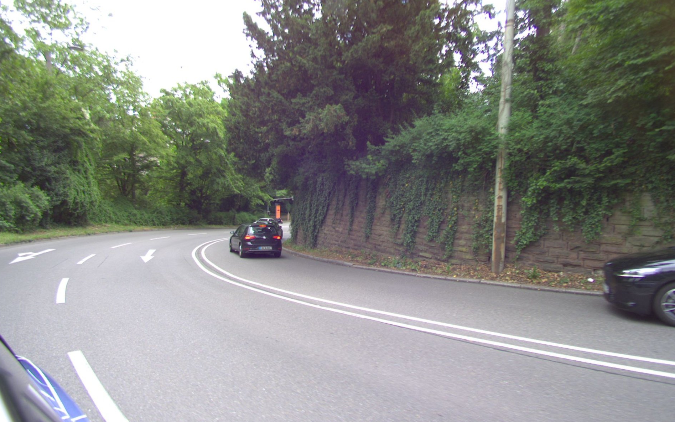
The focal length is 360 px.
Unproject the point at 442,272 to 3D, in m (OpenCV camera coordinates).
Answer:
(2.94, 1.66, 9.95)

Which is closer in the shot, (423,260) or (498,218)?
(498,218)

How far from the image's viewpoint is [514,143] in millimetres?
8626

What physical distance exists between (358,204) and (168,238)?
17.4m

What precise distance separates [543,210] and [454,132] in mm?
2895

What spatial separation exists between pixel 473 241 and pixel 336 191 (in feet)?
21.6

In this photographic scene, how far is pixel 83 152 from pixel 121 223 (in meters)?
8.23

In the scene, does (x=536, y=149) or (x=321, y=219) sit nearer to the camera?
(x=536, y=149)

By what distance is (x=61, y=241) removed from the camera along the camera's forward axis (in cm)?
1922

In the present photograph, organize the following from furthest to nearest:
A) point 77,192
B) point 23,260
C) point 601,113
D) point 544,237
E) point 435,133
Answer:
point 77,192 > point 23,260 > point 435,133 > point 544,237 > point 601,113

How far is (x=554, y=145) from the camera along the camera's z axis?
7.77 metres

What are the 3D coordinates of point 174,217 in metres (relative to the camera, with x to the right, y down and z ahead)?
(-16.83, 0.65, 36.27)

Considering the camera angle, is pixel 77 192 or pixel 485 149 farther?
pixel 77 192

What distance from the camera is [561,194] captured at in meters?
8.46

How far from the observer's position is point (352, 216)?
13.8m

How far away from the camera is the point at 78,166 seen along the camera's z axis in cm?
2323

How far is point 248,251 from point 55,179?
15644 millimetres

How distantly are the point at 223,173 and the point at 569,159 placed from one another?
35.4m

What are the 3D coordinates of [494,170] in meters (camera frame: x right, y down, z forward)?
(4.15, -1.03, 9.43)

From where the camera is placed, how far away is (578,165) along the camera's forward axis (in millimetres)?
7658

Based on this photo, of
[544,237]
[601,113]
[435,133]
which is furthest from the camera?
[435,133]

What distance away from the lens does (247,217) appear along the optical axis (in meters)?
51.9

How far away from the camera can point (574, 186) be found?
819cm
